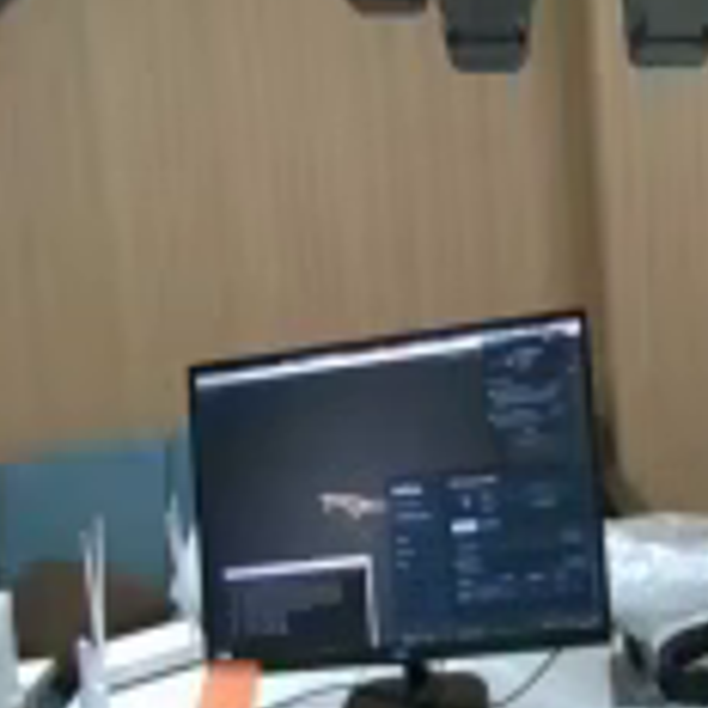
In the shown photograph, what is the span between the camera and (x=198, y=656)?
4.684 ft

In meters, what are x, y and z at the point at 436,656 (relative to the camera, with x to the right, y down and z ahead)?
(0.110, 0.301, 1.099)

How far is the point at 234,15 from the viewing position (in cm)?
278.4

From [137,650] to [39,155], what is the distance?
1.83 metres

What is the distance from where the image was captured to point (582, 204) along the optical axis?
2.75 m

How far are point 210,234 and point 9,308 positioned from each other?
72.0 cm

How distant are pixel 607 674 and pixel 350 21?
6.551 ft

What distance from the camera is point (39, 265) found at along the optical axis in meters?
2.92

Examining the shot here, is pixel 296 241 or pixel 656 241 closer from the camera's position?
pixel 656 241

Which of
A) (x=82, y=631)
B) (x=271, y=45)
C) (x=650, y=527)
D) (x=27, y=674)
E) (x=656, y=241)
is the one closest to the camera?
(x=650, y=527)

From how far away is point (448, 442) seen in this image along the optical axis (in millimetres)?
1101

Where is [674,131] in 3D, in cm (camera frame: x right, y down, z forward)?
(96.6, -50.7, 245.4)

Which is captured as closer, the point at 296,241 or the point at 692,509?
the point at 692,509

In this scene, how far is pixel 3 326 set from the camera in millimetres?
2949

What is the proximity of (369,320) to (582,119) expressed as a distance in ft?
2.85

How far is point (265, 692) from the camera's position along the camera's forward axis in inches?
50.49

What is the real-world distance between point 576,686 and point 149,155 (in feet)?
7.05

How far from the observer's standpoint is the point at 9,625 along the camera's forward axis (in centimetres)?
140.4

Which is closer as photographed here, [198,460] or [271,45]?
[198,460]

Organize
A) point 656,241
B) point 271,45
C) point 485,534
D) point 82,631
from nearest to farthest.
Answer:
point 485,534
point 82,631
point 656,241
point 271,45

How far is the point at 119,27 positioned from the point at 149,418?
3.247ft

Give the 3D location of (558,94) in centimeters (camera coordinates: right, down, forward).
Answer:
(67.5, -64.4, 271.6)

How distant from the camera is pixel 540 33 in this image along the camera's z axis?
2.70 meters
